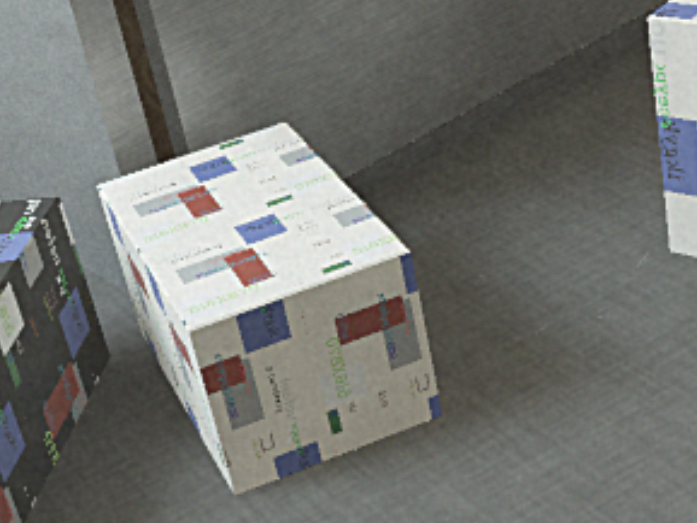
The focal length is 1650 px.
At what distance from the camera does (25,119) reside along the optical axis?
26.78 inches

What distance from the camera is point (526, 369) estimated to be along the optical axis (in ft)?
1.894

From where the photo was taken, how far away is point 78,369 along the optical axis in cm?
60.6

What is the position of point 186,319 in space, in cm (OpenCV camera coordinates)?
(-5.1, 1.8, 51.8)

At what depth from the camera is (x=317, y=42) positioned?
2.164 feet

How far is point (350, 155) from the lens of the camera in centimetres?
68.8

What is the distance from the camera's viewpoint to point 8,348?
55.2 cm

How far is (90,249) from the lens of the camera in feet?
2.264

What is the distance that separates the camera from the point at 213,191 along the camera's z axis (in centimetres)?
59.2

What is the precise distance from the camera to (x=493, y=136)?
29.13 inches
